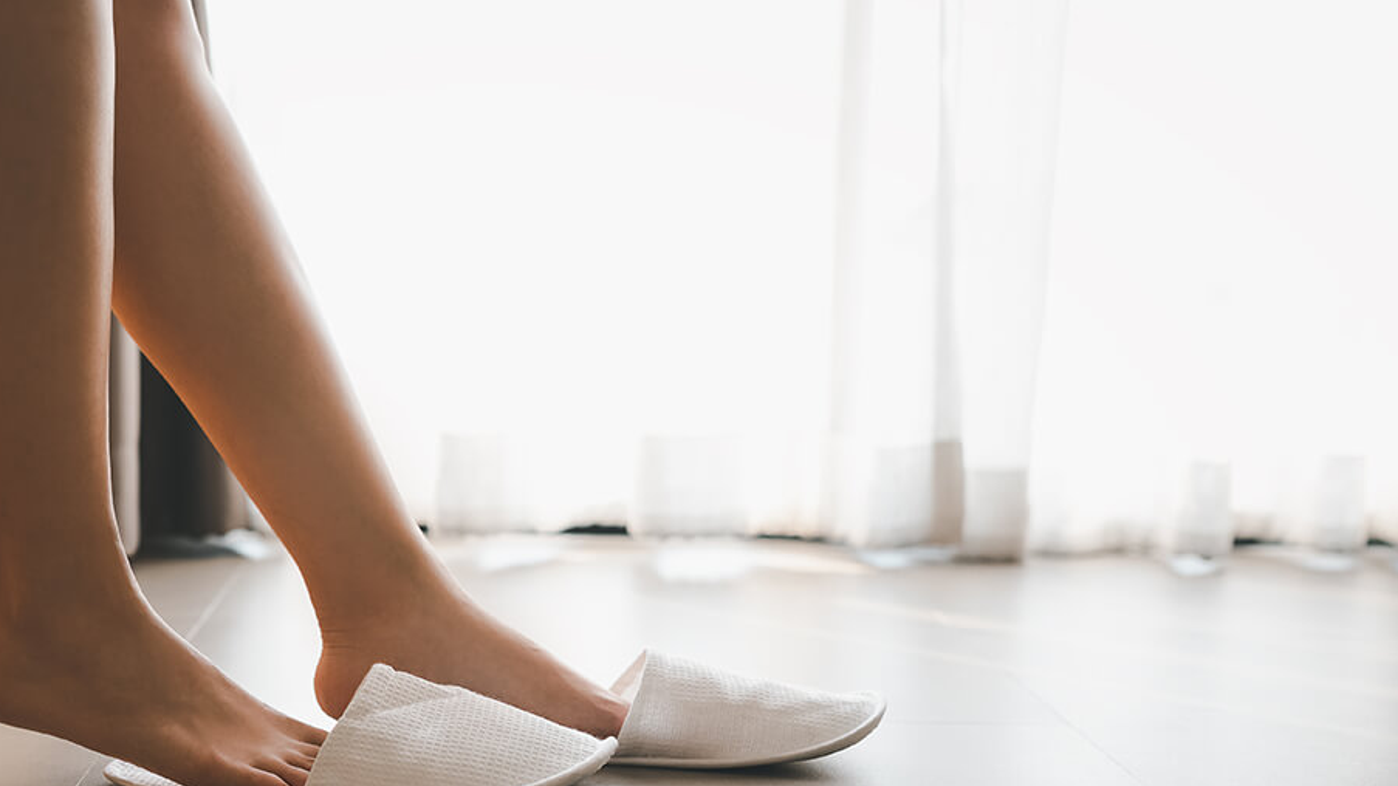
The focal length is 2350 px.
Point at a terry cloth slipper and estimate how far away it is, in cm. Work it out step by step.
Location: (415, 754)
Edges: (106, 777), (613, 741)
Size in the image = sqrt((613 - 106)^2 + (777 - 741)^2) = 508 px
Real size: about 27.0 cm
Distance from the camera = focal length * real size / size in the image = 2350 * 27.0 / 508 = 124.9 cm
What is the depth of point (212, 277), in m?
1.325
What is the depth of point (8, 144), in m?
1.181
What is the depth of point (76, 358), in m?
1.203
